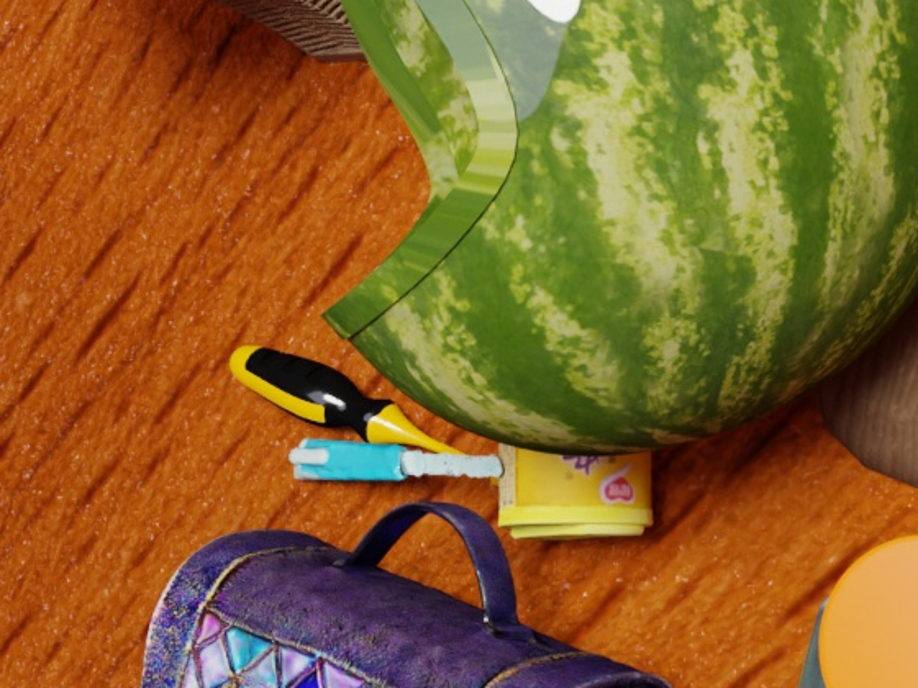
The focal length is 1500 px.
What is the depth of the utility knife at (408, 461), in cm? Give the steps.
Opposite edges: (289, 458), (501, 463)
Actual size parallel to the image plane: about 9.9 cm
Apparent size = sqrt((501 - 289)^2 + (463 - 458)^2) = 212 px
Distance = focal length * actual size / apparent size = 1500 * 9.9 / 212 = 70.0 cm
